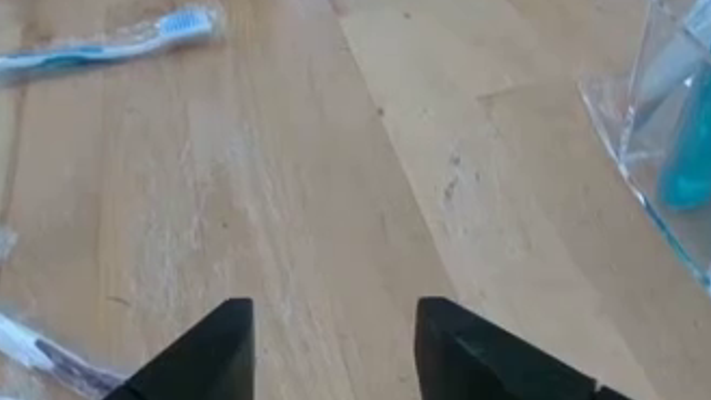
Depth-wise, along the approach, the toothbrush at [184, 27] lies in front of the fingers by 0.327 metres.
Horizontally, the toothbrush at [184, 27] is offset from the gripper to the left.
